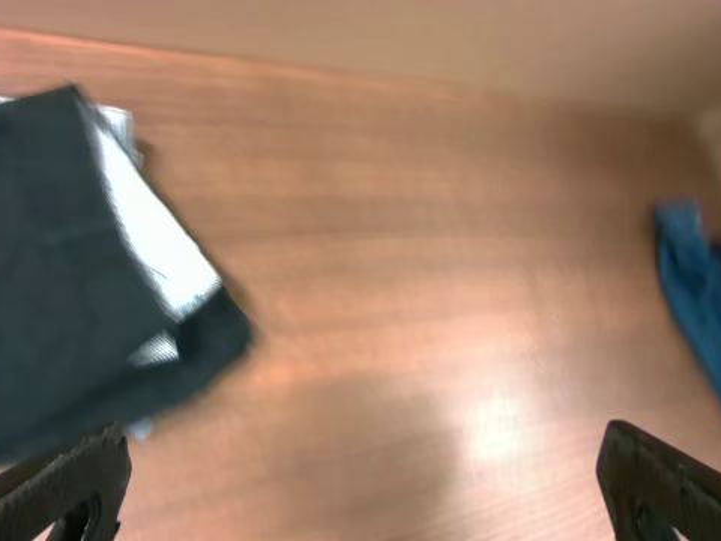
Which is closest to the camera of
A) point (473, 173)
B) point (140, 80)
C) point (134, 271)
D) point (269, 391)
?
point (134, 271)

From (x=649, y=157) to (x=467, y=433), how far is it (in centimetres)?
62.8

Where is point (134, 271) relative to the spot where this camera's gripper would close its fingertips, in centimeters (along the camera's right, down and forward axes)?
(-15.5, -3.3, 23.9)

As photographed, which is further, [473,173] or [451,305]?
[473,173]

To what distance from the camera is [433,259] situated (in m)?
0.566

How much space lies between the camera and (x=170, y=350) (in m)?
0.343

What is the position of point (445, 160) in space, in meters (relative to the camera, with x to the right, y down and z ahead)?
(0.110, -0.143, 0.630)

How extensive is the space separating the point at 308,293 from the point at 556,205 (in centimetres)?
40.2

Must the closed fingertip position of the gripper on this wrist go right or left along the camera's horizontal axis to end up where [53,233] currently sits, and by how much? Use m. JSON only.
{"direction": "left", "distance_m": 0.204}

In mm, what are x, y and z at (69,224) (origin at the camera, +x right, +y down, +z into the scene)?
(-197, -31, 331)

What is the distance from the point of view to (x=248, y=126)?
1.738 ft

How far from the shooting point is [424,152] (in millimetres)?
620

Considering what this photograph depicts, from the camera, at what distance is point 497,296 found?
584mm

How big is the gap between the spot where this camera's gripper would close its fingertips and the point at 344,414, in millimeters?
378

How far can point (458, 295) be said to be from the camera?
1.845ft

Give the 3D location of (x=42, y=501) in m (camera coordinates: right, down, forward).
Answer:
(-0.047, 0.034, 0.072)

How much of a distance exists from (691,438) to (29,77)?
2.846 ft

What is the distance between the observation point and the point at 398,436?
1.549ft

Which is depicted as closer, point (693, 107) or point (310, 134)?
point (310, 134)

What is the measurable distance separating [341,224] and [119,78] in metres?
0.267

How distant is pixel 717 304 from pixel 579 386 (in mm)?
330

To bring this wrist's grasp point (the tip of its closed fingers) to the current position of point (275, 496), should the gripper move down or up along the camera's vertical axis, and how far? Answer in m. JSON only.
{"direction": "down", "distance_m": 0.157}

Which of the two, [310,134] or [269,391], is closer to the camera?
[269,391]

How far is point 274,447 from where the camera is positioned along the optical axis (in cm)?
42.4

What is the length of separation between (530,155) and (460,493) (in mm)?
472

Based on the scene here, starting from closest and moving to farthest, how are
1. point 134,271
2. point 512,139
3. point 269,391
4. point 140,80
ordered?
point 134,271, point 269,391, point 140,80, point 512,139

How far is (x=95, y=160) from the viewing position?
1.178 ft
